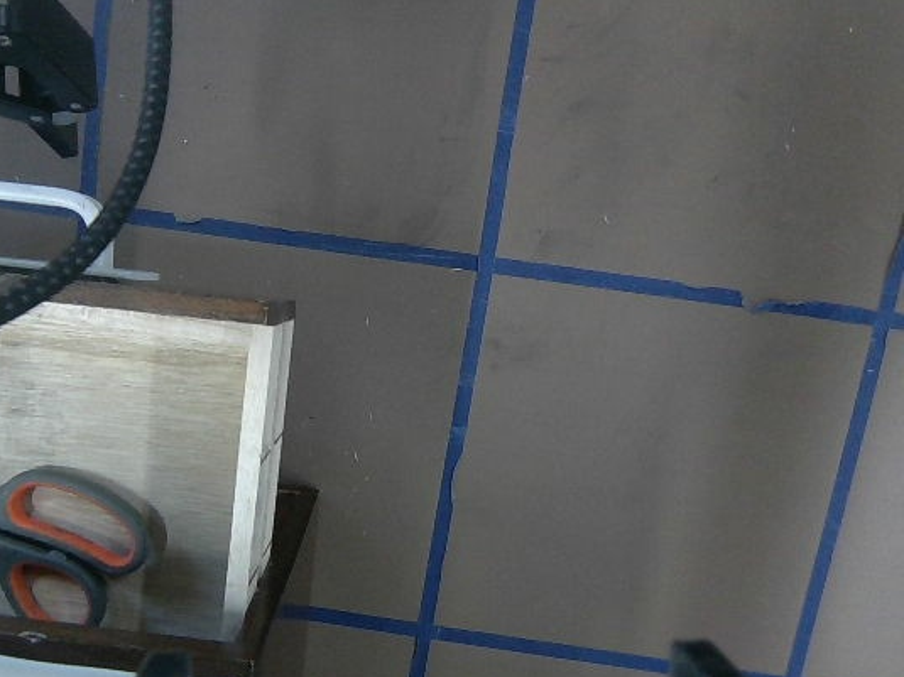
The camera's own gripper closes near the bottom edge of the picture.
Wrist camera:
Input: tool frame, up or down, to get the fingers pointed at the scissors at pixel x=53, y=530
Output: down
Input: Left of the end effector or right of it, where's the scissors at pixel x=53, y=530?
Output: left
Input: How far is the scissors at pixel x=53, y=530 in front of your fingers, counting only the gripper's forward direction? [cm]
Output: 20.4 centimetres
